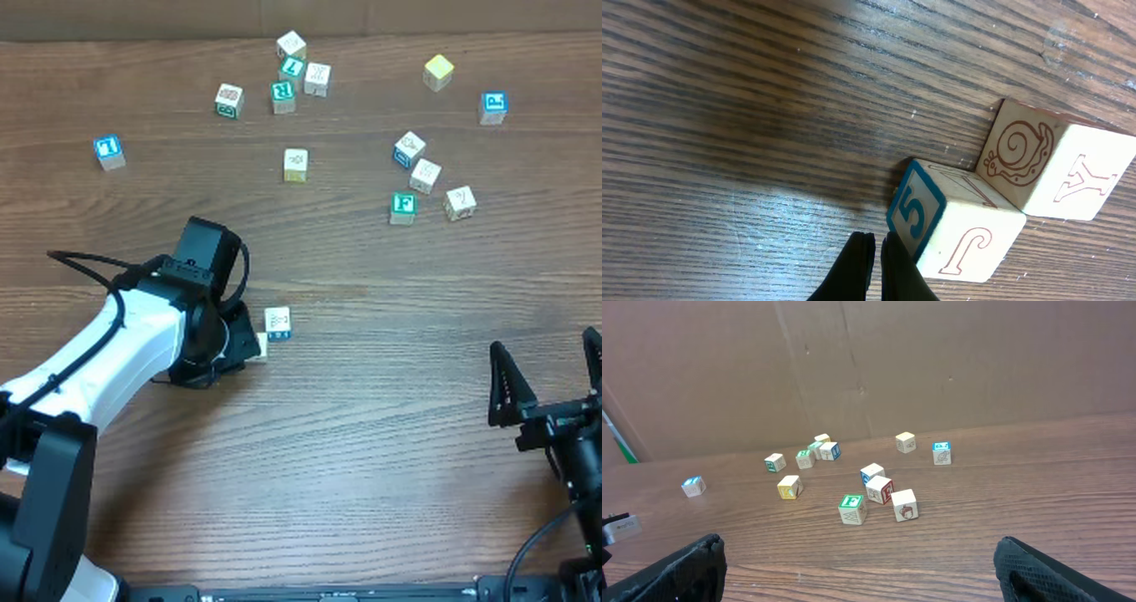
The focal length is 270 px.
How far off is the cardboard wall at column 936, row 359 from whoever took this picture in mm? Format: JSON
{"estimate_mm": 549}

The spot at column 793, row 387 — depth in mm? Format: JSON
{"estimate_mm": 644}

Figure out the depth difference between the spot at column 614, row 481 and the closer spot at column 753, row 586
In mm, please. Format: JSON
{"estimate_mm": 424}

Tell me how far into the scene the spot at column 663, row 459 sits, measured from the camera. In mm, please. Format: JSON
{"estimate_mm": 912}

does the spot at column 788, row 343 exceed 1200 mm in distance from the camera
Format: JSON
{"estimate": false}

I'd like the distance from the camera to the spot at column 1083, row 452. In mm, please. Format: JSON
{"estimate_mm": 432}

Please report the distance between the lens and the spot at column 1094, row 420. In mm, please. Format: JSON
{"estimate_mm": 517}

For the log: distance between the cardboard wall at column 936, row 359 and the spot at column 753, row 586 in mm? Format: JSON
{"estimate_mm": 500}

